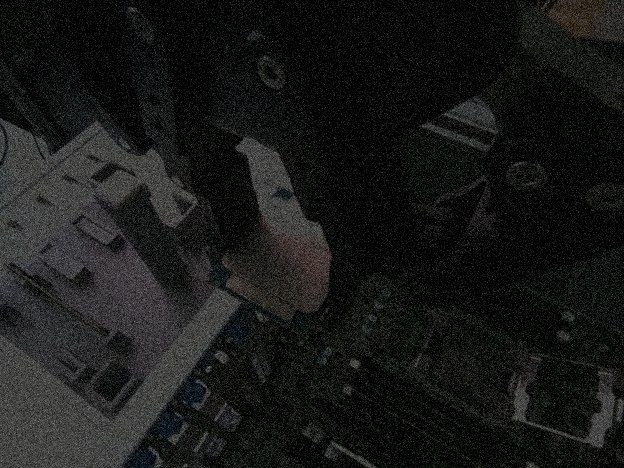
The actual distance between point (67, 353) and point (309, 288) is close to 295 millimeters.
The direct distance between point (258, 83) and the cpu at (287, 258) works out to 85 millimeters.
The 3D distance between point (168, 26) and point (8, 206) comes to 510 millimeters.
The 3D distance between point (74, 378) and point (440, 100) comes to 365 millimeters.
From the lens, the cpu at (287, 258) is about 143 millimeters away.
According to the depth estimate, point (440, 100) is 63 millimeters from the camera.
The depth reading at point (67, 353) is 328 millimeters.
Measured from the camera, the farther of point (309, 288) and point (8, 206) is point (8, 206).
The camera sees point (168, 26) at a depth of 65 millimeters.
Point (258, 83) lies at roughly 65 millimeters from the camera.
